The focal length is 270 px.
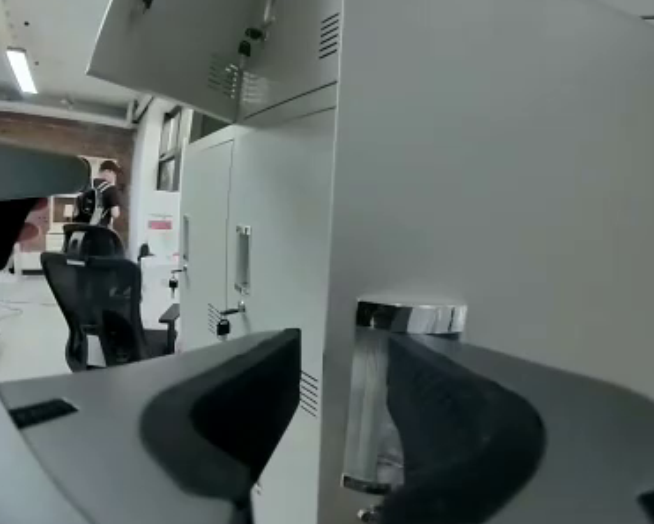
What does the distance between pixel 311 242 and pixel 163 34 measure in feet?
1.173

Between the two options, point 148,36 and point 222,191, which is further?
point 222,191

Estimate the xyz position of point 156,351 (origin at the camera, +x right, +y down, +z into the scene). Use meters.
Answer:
(-0.868, 0.491, 1.262)

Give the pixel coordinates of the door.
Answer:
(527, 240)

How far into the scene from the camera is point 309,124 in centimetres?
28.3

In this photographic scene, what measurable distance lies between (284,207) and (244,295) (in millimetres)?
169

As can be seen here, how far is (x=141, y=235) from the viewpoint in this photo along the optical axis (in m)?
3.464

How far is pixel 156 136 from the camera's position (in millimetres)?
3223

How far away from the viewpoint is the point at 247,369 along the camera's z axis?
0.252ft

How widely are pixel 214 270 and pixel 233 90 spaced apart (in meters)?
0.333

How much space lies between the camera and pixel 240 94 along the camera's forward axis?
1.294 ft

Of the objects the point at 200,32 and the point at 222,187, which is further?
the point at 222,187

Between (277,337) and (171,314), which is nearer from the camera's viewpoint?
(277,337)

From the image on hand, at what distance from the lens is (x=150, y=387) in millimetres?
56

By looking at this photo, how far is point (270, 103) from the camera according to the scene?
33.4 centimetres

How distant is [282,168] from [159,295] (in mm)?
1790

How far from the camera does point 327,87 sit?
25.9 centimetres

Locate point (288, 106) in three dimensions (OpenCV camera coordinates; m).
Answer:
(-0.054, -0.201, 0.307)
